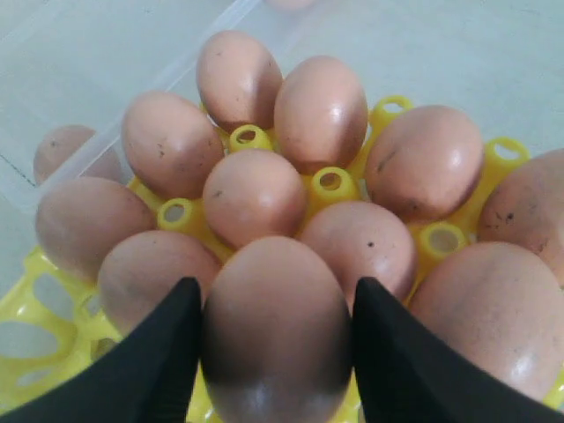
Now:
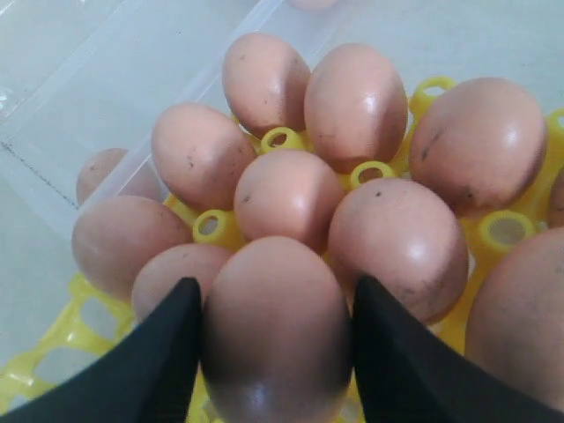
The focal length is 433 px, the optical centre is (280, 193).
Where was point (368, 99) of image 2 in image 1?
[335, 110]
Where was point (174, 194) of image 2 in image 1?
[139, 178]
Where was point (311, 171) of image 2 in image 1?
[280, 173]
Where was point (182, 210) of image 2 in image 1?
[145, 194]
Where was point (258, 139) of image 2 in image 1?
[226, 133]
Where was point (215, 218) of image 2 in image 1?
[180, 207]
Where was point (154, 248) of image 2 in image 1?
[121, 232]
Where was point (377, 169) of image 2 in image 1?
[337, 175]
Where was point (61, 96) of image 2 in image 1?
[11, 60]
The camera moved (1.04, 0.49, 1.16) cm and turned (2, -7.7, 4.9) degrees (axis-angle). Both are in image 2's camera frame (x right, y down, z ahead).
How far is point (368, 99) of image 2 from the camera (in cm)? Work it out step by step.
Same point in image 1: (335, 110)
Lens distortion: small
Without the rotation = (335, 110) rotated by (-2, 7.7, -4.9) degrees = (388, 117)
Parallax in x = 388 − 368 = 20 px
Pixels from centre = 388 − 280 = 108 px
Depth = (focal length × move right − pixels from centre × move ahead) / parallax = (433 × 1.04 − 108 × 1.16) / 20 = (450.32 − 125.28) / 20 = 325.04 / 20 = 16.3 cm
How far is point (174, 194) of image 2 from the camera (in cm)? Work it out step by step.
Same point in image 1: (139, 178)
Lens distortion: small
Without the rotation = (139, 178) rotated by (-2, 7.7, -4.9) degrees = (201, 203)
Parallax in x = 201 − 174 = 27 px
Pixels from centre = 201 − 280 = -79 px
Depth = (focal length × move right − pixels from centre × move ahead) / parallax = (433 × 1.04 − (-79) × 1.16) / 27 = (450.32 − (-91.64)) / 27 = 541.96 / 27 = 20.1 cm
